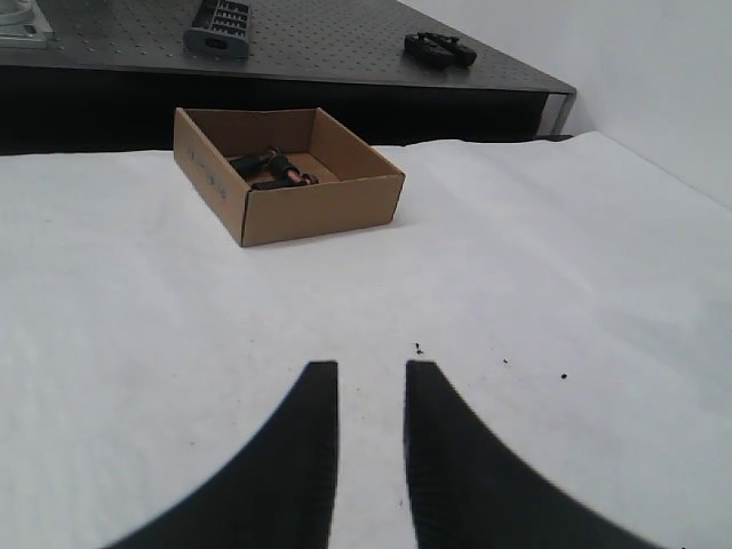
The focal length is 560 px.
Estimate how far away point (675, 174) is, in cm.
78.6
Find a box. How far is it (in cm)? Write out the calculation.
Location: (321, 206)
Endpoints: (186, 177), (405, 178)
Apparent size = √((405 - 186)² + (178 - 177)²) = 219 px
Real size ≈ 18.7 cm
Depth = focal length · real size / apparent size = 560 · 18.7 / 219 = 47.8 cm
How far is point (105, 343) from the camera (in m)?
0.318
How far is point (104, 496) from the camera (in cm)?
24.6
